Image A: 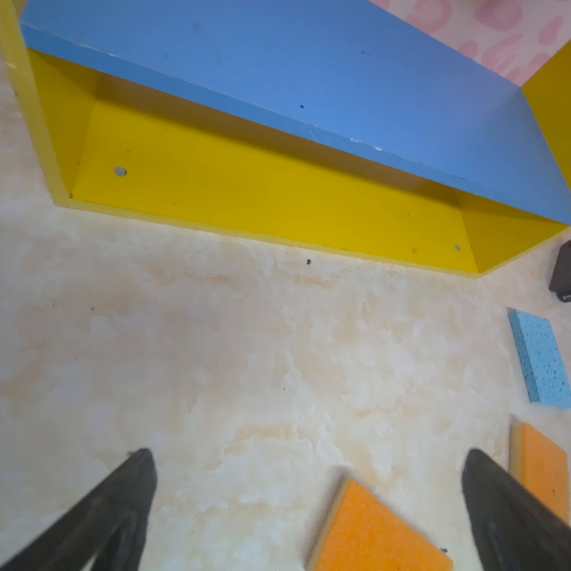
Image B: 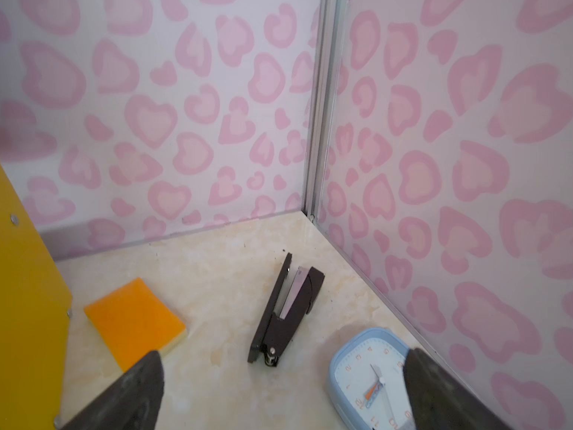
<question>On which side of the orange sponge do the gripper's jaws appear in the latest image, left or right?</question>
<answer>Right.</answer>
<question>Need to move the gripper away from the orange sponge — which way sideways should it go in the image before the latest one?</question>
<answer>Left.</answer>
